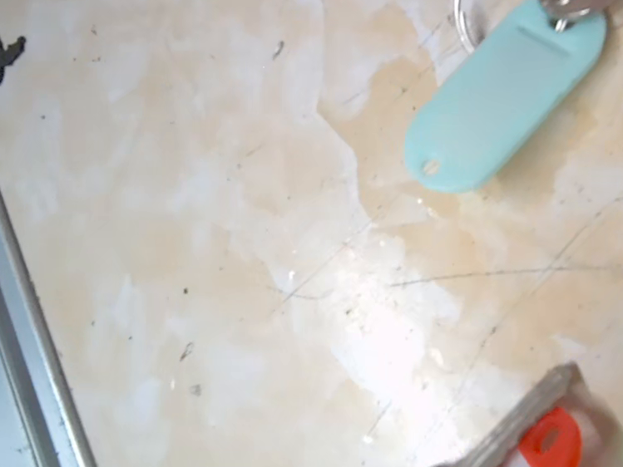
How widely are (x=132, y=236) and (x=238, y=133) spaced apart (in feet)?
0.146

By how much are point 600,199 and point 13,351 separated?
0.183 metres

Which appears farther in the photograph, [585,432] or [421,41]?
[421,41]

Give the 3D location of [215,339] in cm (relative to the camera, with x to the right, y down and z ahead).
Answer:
(-2.4, 2.7, 15.4)

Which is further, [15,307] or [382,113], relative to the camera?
[15,307]

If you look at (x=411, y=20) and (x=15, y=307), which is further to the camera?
(x=15, y=307)

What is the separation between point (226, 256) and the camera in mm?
156

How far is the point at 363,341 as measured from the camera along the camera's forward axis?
0.426 feet

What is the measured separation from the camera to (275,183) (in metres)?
0.150

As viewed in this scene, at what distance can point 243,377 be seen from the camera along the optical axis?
0.484 ft

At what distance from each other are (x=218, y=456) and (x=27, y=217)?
10.3cm

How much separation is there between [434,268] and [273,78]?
65 millimetres

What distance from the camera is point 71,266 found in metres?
0.188

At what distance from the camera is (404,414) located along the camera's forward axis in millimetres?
122

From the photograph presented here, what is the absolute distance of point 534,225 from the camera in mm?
112

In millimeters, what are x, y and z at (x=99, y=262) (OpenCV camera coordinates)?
(-61, 10, 182)

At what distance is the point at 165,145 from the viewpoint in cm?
17.3

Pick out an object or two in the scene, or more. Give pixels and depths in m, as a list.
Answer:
- pale mint plastic tag (506, 96): 0.113 m
